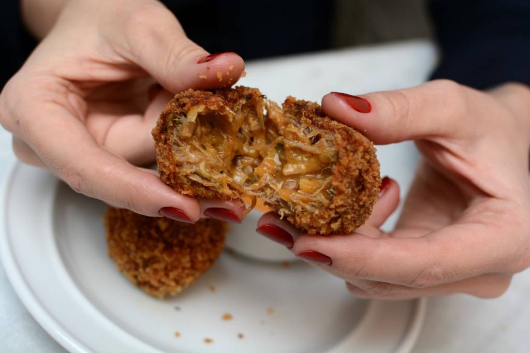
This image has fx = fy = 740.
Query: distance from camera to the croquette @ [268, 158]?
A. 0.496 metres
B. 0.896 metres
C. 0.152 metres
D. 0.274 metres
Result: D
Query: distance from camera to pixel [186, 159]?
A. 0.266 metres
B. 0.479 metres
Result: A
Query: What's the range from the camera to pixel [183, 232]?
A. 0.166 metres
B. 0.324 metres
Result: B
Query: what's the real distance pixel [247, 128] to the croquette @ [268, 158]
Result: 0.016 metres
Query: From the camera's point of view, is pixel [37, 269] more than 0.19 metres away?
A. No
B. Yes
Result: B
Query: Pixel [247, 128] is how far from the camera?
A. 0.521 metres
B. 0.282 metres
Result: B
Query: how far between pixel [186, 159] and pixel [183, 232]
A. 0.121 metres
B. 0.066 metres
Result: B
